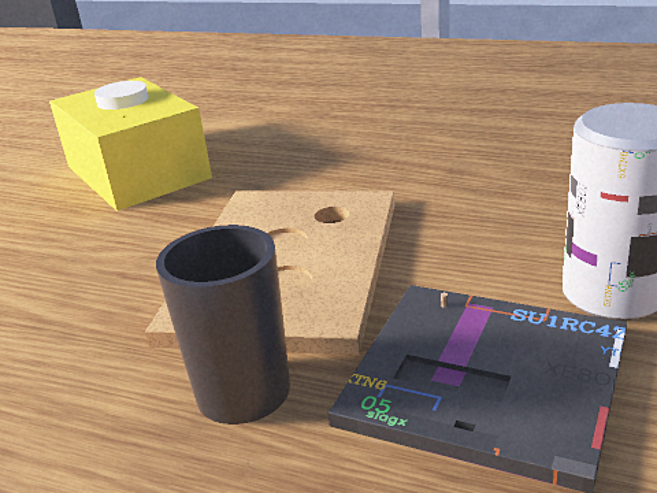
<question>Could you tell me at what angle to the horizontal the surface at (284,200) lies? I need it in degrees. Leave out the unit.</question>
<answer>0</answer>
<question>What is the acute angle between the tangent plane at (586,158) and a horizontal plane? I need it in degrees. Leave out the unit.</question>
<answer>90</answer>
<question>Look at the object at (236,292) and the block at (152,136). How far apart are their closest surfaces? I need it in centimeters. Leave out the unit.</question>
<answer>25.6</answer>
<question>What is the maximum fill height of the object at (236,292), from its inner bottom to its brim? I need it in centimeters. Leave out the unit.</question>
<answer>8.9</answer>
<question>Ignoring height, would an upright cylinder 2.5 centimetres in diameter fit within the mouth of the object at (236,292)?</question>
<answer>Yes.</answer>
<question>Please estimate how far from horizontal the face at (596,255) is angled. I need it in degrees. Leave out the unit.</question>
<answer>90</answer>
